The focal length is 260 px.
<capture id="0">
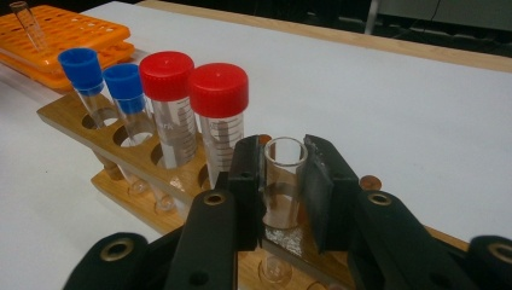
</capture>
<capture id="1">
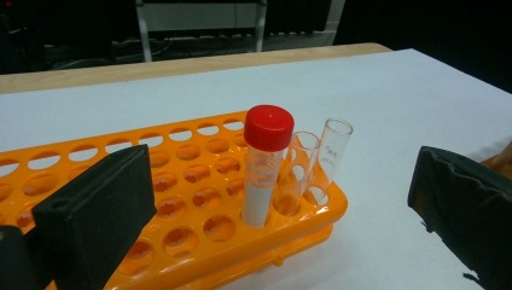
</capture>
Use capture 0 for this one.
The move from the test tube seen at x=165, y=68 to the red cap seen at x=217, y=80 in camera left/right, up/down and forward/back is 2.0cm to the right, 0.7cm down and 1.0cm back.
